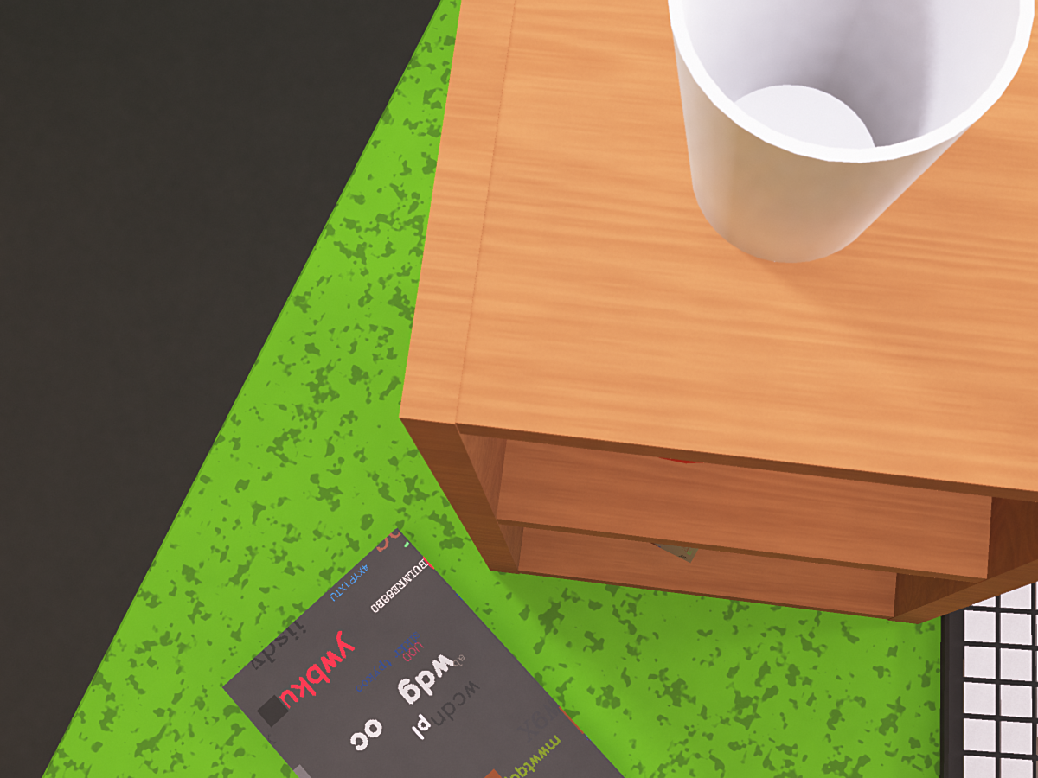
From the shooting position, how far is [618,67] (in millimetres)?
466

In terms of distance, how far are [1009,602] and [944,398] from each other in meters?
0.413

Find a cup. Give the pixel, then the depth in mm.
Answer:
(829, 102), 456 mm

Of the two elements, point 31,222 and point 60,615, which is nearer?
point 60,615

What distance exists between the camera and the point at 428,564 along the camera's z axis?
2.733ft

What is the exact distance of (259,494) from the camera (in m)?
0.860

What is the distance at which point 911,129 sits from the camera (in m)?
0.420

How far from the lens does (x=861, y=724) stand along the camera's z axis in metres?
0.816

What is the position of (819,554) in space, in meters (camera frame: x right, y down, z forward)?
(0.125, 0.069, 0.625)

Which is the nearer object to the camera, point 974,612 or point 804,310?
point 804,310

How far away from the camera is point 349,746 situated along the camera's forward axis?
0.812 metres

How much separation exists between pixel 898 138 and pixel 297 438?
504 mm

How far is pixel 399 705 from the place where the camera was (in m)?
0.815

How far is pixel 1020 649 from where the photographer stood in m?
0.808

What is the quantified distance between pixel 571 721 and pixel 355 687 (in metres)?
0.118

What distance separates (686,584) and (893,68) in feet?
1.456

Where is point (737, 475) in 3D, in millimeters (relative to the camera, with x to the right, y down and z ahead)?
(92, 37, 635)

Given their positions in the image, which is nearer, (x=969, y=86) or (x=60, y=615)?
(x=969, y=86)
